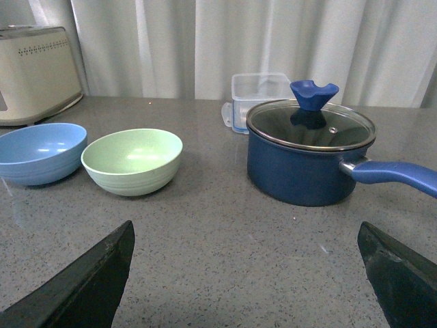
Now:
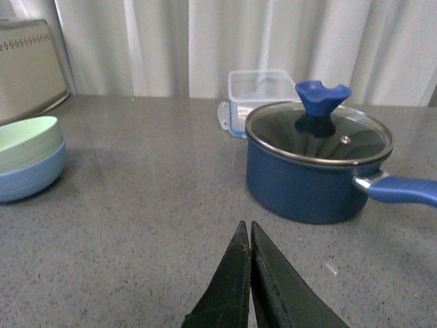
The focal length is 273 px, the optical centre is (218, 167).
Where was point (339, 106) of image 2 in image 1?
[330, 103]
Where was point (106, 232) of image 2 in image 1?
[123, 211]
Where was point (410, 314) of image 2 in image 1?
hidden
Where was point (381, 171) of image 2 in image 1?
[365, 158]
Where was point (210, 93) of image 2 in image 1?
[215, 94]
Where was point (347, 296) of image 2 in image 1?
[333, 261]
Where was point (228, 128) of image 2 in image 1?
[231, 125]
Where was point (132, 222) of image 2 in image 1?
[146, 203]
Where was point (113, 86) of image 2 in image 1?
[124, 88]
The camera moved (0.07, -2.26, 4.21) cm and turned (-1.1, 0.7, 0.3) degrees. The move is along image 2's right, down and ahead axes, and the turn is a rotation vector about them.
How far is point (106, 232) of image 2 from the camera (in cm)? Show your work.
Match in image 1: (123, 211)
Lens distortion: small
Corrected for the turn = (123, 211) rotated by (1.1, -0.7, -0.3) degrees = (120, 206)
Parallax in y = 206 − 232 = -26 px
Pixels from centre = 206 − 167 = 39 px
Depth = (focal length × move down − pixels from centre × move ahead) ÷ parallax = (273 × (-2.26) − 39 × 4.21) ÷ (-26) = (-616.98 − 164.19) ÷ (-26) = -781.17 ÷ (-26) = 30.0 cm
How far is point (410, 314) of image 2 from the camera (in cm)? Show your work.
Match in image 1: hidden, so can't triangulate
Depth ≈ 22.2 cm
